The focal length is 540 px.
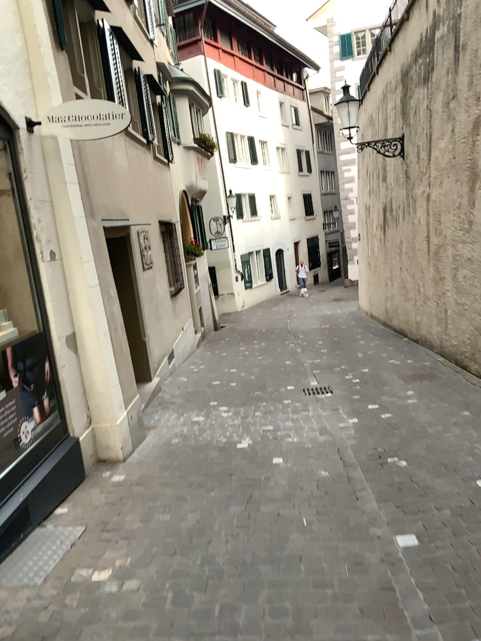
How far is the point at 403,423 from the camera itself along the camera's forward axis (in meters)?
4.76

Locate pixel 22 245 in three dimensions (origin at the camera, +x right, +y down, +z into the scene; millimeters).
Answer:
(-1561, -522, 3824)

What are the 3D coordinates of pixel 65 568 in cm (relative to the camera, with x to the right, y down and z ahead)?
(-92, 131, 280)

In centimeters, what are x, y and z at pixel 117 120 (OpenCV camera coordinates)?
(-93, -149, 402)

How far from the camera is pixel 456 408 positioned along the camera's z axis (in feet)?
16.3

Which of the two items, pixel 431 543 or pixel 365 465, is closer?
pixel 431 543

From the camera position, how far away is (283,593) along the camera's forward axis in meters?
2.47

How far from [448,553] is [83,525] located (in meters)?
2.10

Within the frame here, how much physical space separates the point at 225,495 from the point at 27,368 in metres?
1.58

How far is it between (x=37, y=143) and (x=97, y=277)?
1.13 metres

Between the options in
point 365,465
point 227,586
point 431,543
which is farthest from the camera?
point 365,465

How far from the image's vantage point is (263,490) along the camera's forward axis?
3660mm

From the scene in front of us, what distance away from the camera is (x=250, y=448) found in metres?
4.53

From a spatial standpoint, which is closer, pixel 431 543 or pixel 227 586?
pixel 227 586

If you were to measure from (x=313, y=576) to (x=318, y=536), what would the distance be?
400 mm

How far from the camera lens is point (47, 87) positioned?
4.00 m

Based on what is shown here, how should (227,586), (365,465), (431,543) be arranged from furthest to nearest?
(365,465), (431,543), (227,586)

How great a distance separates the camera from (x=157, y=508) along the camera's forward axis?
11.4 feet

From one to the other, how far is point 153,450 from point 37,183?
236 cm

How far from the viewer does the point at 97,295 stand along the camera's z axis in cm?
440

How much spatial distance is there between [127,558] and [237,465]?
142cm

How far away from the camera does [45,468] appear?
3.51m
